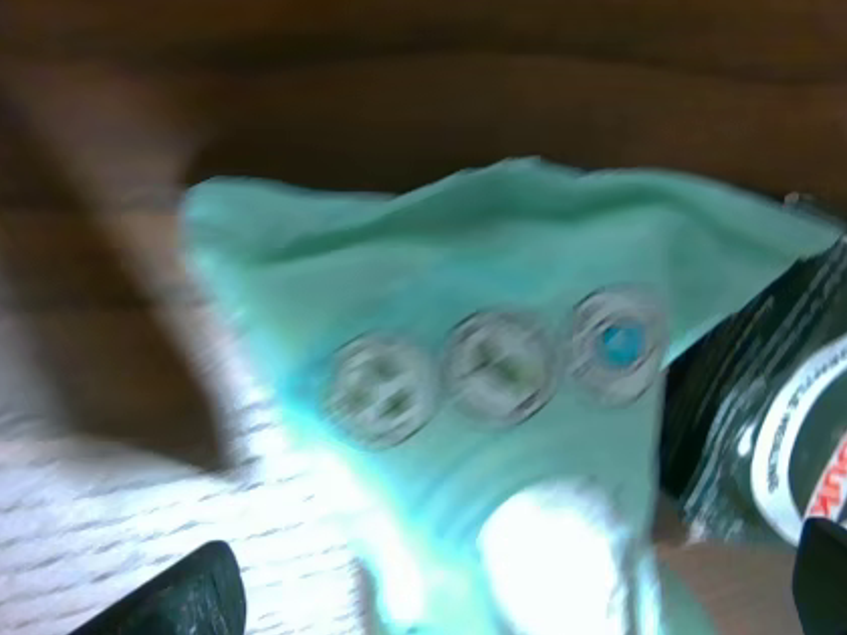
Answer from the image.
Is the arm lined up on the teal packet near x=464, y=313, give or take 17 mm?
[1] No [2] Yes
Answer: [1]
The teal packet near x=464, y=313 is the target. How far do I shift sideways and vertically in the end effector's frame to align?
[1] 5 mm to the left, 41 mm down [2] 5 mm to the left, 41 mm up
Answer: [2]
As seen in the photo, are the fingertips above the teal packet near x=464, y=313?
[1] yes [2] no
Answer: [2]
